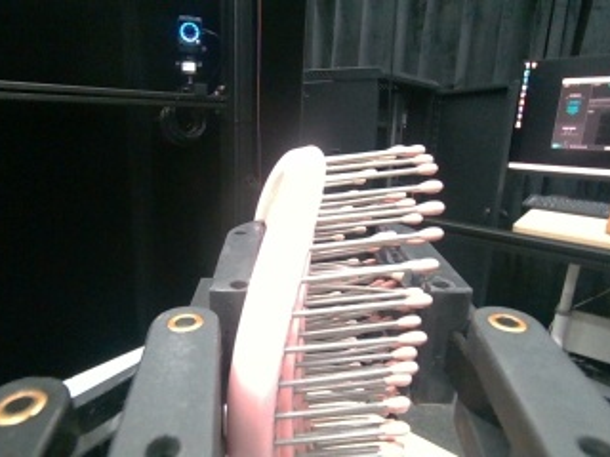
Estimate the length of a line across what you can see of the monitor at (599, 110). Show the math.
True size: about 35.0 cm
Endpoints: (599, 58), (599, 178)
Size in pixels = 178 - 58 = 120 px
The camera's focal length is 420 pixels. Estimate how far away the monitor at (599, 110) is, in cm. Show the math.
Depth = focal length * true size / size in pixels = 420 * 35.0 / 120 = 122.5 cm
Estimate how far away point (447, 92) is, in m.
1.650
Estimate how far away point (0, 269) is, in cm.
101.2
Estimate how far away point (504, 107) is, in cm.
133.6
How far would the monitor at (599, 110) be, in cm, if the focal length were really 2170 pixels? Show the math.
Depth = focal length * true size / size in pixels = 2170 * 35.0 / 120 = 632.9 cm
